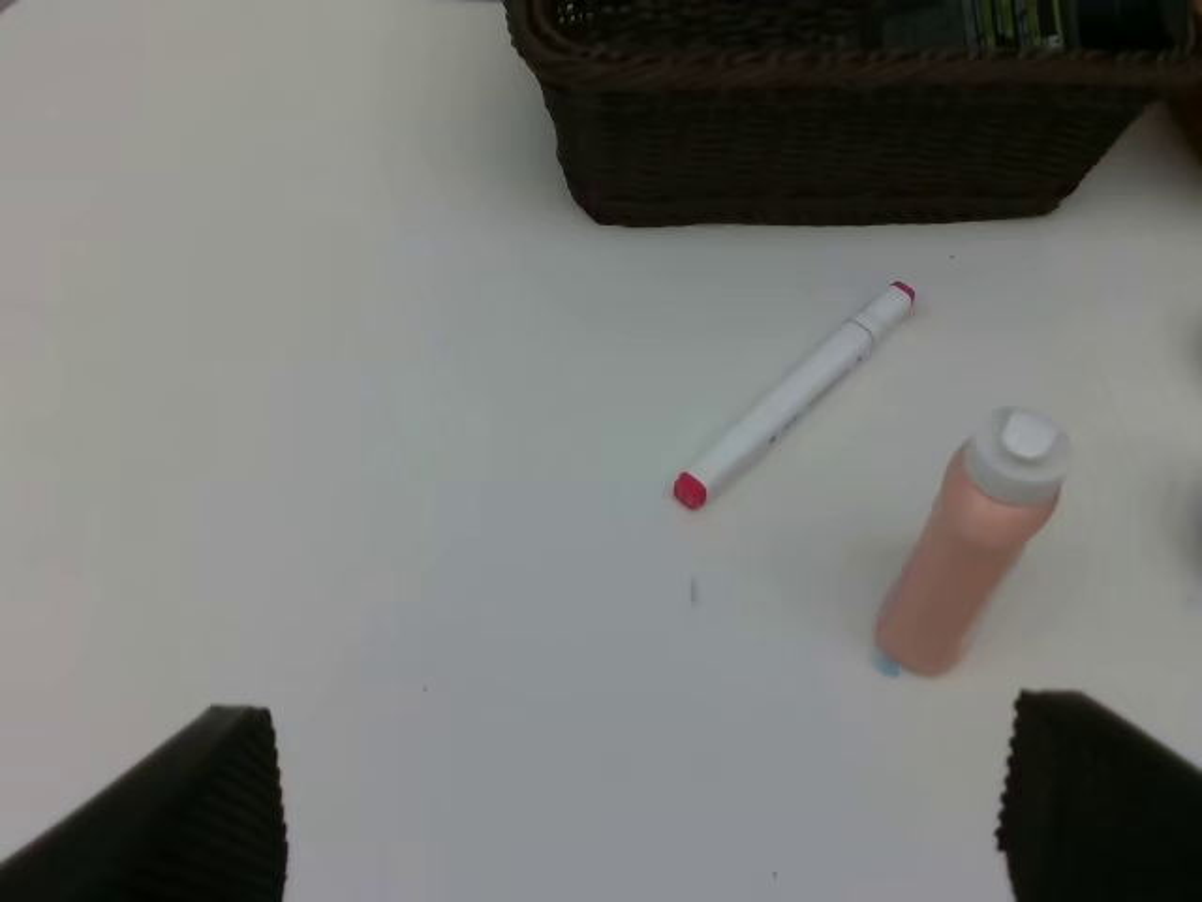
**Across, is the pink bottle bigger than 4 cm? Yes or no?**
No.

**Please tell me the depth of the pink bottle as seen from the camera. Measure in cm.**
33.4

